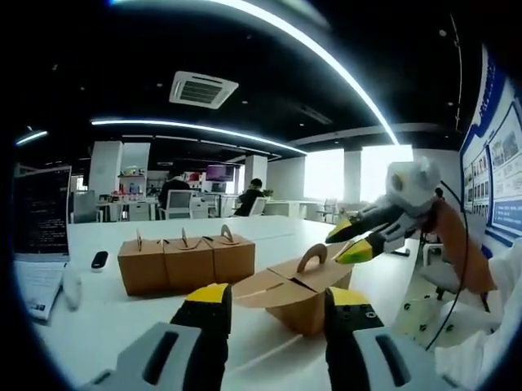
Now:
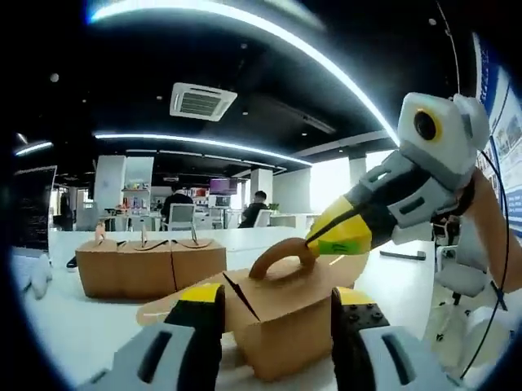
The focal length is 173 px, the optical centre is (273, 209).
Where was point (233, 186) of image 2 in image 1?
[230, 173]
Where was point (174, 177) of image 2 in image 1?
[169, 162]
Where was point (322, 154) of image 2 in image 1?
[318, 144]
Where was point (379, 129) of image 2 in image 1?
[376, 125]
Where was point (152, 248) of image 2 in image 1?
[195, 246]
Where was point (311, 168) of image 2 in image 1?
[306, 156]
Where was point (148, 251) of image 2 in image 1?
[194, 250]
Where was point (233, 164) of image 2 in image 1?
[228, 150]
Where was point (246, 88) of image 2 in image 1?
[248, 78]
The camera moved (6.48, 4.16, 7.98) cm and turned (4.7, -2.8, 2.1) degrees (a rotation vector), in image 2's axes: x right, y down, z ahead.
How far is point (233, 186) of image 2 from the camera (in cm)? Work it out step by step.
Match in image 1: (230, 173)
Lens distortion: small
Corrected for the turn = (230, 173) rotated by (-4.7, 2.8, -2.1) degrees = (238, 189)
Parallax in x = 238 - 233 = 5 px, too small to triangulate
Estimated depth: about 341.1 cm
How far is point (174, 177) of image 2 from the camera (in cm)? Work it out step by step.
Match in image 1: (169, 162)
Lens distortion: too large to triangulate
Estimated depth: about 520.5 cm
